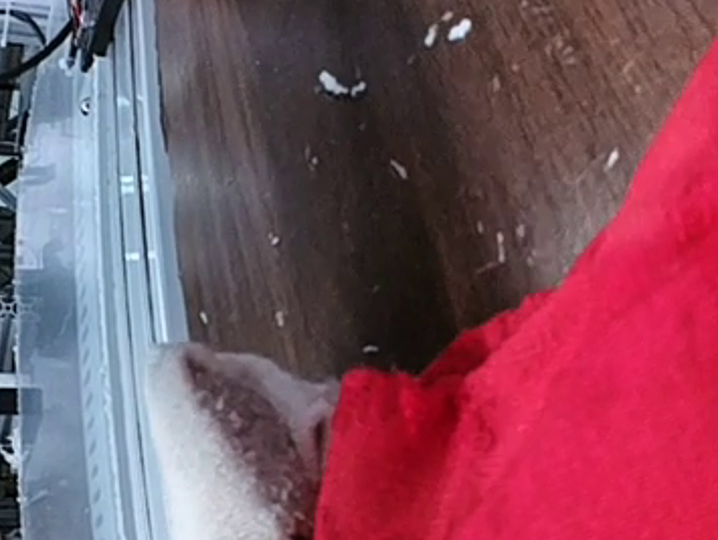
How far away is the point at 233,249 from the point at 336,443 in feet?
0.295

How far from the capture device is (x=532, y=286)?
81mm

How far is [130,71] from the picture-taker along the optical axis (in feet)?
0.877

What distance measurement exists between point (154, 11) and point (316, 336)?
178mm

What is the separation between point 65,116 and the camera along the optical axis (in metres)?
0.389

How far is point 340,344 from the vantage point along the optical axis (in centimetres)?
11.6

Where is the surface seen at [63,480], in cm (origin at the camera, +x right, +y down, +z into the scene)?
(-16.1, 11.6, 34.1)

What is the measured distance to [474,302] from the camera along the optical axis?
0.293ft

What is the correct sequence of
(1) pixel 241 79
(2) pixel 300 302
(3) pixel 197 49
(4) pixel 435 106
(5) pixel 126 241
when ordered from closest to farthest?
(4) pixel 435 106 → (2) pixel 300 302 → (1) pixel 241 79 → (3) pixel 197 49 → (5) pixel 126 241

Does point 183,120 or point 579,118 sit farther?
point 183,120

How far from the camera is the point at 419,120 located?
0.101 m

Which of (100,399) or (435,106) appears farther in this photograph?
(100,399)

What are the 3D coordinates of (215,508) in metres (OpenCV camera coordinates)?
(-0.018, 0.031, 0.083)

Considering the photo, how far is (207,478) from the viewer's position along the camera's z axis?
0.086 meters

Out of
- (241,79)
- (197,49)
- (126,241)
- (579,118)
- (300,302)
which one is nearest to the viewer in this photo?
(579,118)

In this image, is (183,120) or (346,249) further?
(183,120)

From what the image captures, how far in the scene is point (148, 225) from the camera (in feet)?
0.737

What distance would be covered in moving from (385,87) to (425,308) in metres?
0.037

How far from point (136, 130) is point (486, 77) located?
0.193m

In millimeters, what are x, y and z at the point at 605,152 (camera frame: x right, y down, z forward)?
(27, -13, 72)

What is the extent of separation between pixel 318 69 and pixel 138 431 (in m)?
0.152

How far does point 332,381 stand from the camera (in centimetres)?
10.9

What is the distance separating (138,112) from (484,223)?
194 millimetres
